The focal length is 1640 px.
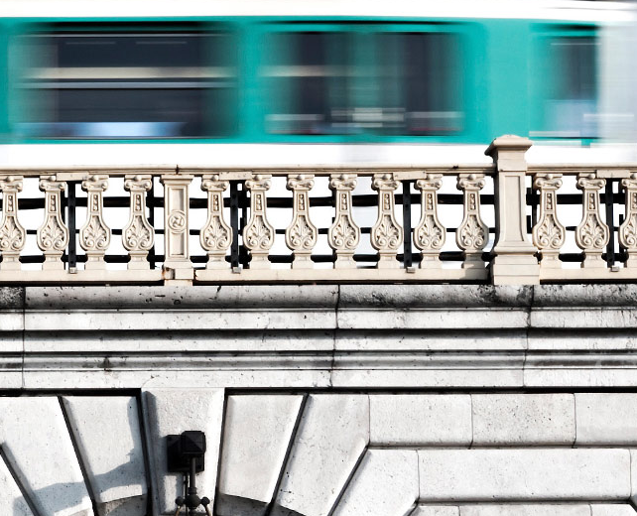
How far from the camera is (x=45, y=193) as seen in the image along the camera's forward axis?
1142cm

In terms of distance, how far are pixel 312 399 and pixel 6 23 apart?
598cm

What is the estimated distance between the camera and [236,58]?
1539 cm

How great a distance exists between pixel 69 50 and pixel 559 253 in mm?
5858

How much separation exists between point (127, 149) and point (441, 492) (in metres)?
5.52

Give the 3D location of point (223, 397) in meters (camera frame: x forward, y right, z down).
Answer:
(11.16, -0.65, 0.95)

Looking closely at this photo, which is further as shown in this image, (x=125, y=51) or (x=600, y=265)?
(x=125, y=51)

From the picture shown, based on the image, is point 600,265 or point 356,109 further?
point 356,109

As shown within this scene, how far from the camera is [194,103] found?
15360mm

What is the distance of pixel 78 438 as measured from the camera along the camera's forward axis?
11031mm

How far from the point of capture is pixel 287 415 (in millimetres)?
11144

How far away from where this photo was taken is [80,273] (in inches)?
441

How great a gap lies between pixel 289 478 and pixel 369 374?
2.94ft

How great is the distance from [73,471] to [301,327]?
5.96 ft

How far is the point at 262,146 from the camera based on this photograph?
15253 millimetres

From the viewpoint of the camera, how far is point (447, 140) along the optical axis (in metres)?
15.6

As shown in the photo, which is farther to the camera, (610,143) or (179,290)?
(610,143)

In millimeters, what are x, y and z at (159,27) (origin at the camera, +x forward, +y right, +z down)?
(15445, -1503, -2177)

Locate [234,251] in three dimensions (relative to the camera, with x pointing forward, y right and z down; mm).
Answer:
(11639, -597, -46)

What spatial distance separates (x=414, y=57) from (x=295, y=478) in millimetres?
5755

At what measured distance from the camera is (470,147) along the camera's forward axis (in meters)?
15.5
